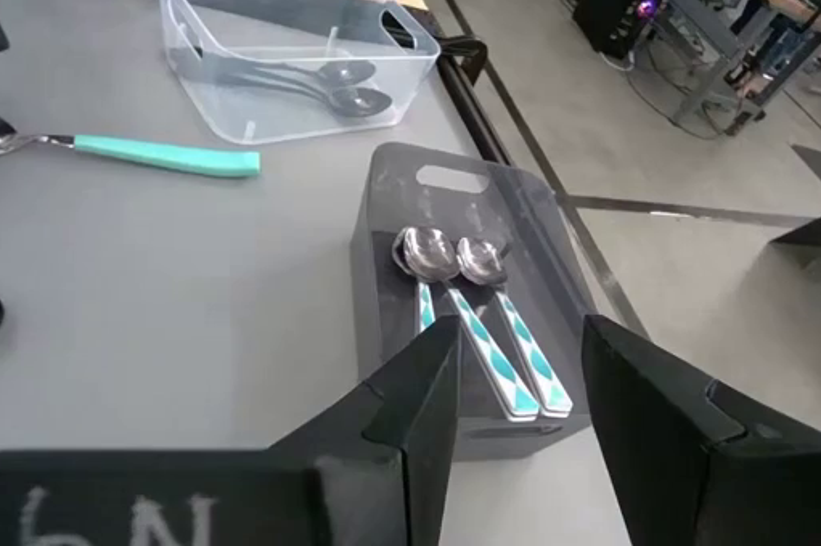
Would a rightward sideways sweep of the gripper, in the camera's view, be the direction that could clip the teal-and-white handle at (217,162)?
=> no
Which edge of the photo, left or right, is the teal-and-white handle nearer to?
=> left
